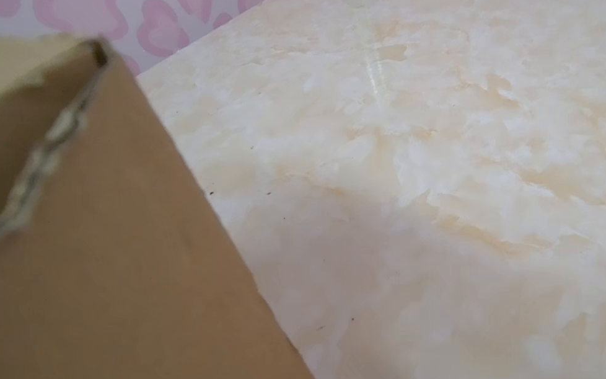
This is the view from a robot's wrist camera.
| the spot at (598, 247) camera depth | 0.18 meters |
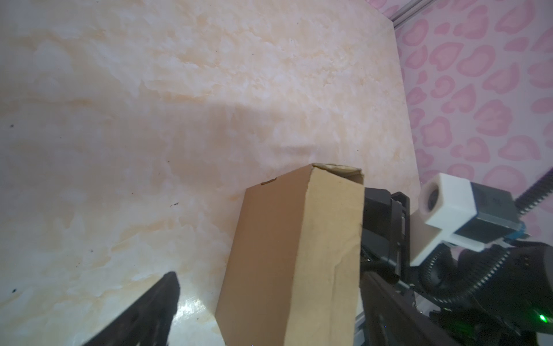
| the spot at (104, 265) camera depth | 0.18 meters |
